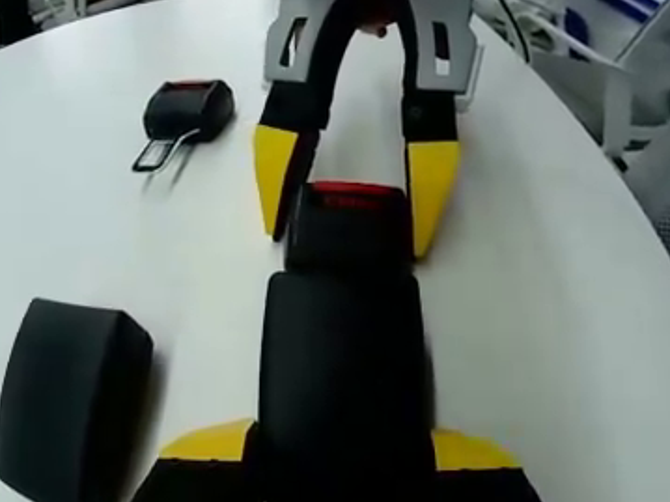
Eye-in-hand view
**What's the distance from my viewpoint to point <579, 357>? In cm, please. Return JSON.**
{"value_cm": 14.0}

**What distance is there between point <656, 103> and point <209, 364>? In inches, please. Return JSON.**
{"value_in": 40.8}

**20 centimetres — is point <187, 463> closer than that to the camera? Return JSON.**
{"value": true}

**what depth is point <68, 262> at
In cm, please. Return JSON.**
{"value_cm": 16.9}

